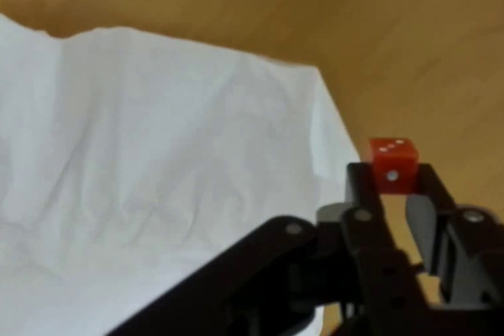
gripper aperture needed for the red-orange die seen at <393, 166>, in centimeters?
~1.5 cm
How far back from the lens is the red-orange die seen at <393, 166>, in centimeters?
~15.9 cm
